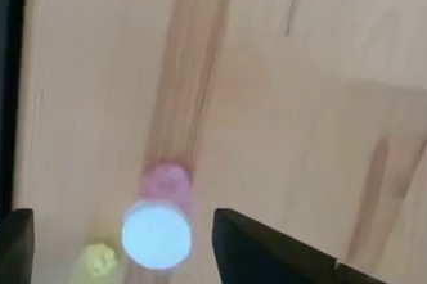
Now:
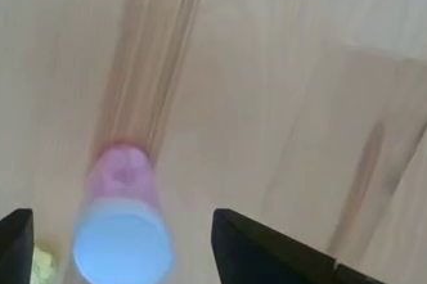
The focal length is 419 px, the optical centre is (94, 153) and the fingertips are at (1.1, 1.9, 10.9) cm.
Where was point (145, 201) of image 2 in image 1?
[178, 205]
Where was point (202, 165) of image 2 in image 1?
[232, 178]
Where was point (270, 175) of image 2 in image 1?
[290, 185]
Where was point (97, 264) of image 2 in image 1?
[146, 256]
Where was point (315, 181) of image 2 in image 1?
[330, 190]
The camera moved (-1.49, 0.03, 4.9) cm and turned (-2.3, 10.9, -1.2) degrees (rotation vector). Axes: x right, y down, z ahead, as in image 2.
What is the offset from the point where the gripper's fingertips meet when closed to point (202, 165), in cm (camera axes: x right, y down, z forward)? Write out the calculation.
Match in image 1: (232, 178)
Lens distortion: small
With the camera's turn undone = (232, 178) rotated by (2.3, -10.9, 1.2) degrees = (147, 162)
Shift in x = 147 - 202 = -55 px
Pixels from centre = 147 - 94 = 53 px
Depth = (focal length · move right - pixels from centre · move ahead) / shift = (419 · (-1.49) - 53 · 4.9) / (-55) = (-624.31 - 259.7) / (-55) = -884.01 / (-55) = 16.1 cm
Right of the camera = (x - centre x) · depth / focal length = (202 - 94) · 16.1 / 419 = 4.1 cm
Down from the camera = (y - centre y) · depth / focal length = (165 - 153) · 16.1 / 419 = 0.5 cm
From the fingertips = (right, down, depth) - fingertips = (4.1, 0.5, 16.1) - (1.1, 1.9, 10.9) = (3.0, -1.4, 5.2) cm
If I closed now, would that point be between the fingertips? no
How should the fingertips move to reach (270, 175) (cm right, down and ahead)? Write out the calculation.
Match in image 1: (290, 185)
Lens distortion: small
With the camera's turn undone = (290, 185) rotated by (2.3, -10.9, 1.2) degrees = (199, 170)
Shift in x = 199 - 270 = -71 px
Pixels from centre = 199 - 94 = 105 px
Depth = (focal length · move right - pixels from centre · move ahead) / shift = (419 · (-1.49) - 105 · 4.9) / (-71) = (-624.31 - 514.5) / (-71) = -1138.81 / (-71) = 16.0 cm
Right of the camera = (x - centre x) · depth / focal length = (270 - 94) · 16.0 / 419 = 6.7 cm
Down from the camera = (y - centre y) · depth / focal length = (175 - 153) · 16.0 / 419 = 0.8 cm
From the fingertips = (right, down, depth) - fingertips = (6.7, 0.8, 16.0) - (1.1, 1.9, 10.9) = (5.6, -1.1, 5.1) cm
If I closed now, would that point be between the fingertips? no
